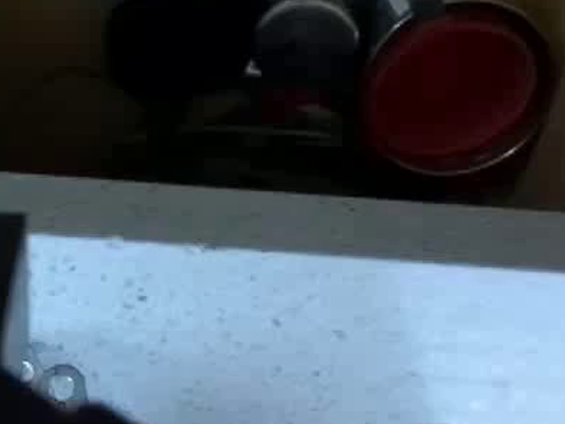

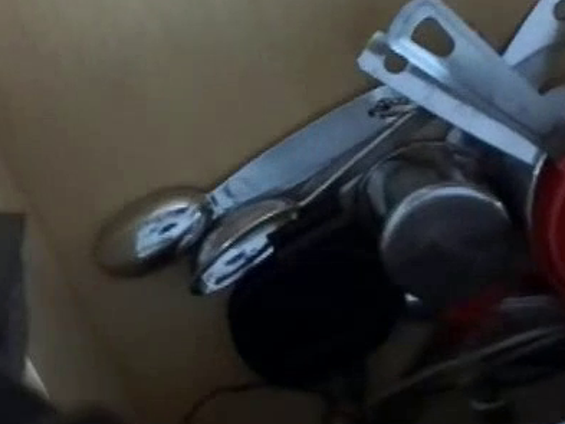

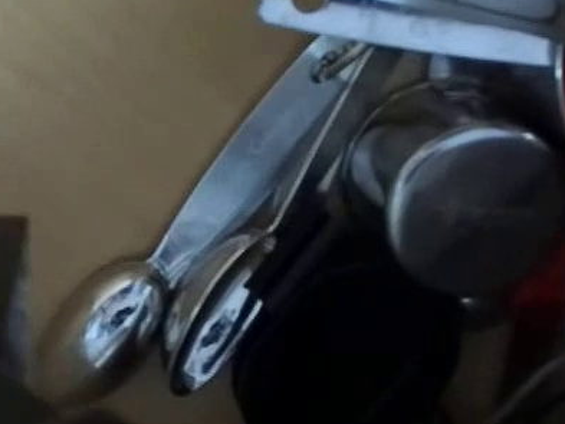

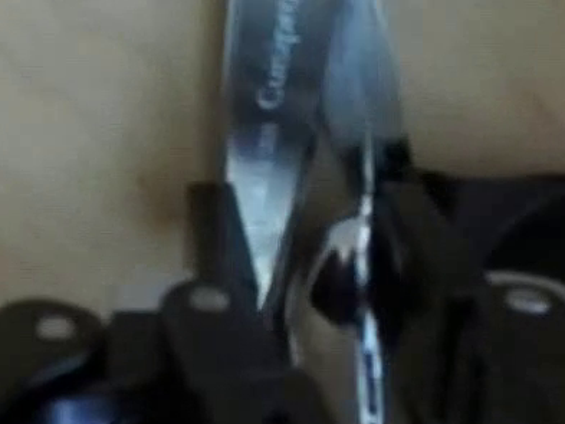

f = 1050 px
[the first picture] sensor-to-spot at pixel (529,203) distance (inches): 19.7
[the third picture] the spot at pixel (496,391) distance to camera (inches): 12.3
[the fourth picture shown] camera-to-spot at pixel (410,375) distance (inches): 5.9
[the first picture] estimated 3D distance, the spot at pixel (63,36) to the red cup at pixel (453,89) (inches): 6.9
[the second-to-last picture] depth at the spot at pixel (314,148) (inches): 11.0
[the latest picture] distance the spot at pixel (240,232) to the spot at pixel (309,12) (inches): 1.7
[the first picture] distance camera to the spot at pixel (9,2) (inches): 18.2
